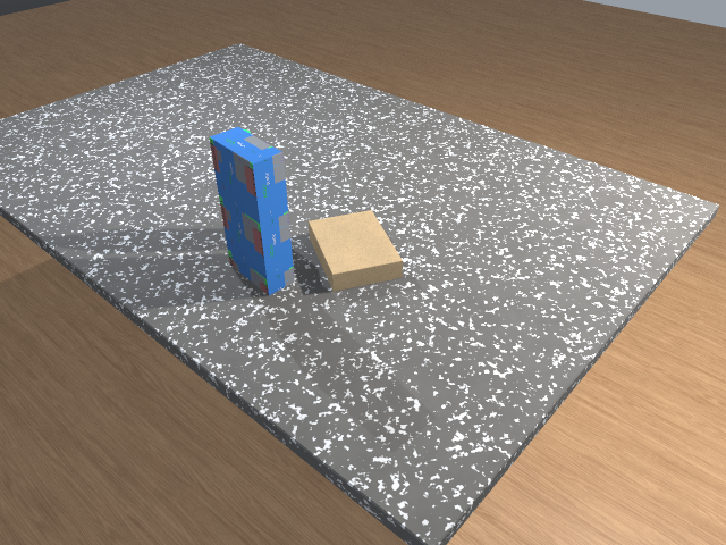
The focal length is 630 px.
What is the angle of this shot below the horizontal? 38 deg
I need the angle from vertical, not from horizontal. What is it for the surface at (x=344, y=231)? 90 deg
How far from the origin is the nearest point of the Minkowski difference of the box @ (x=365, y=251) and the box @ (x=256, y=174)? 0.055 m
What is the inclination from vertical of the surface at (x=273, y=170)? 0 deg
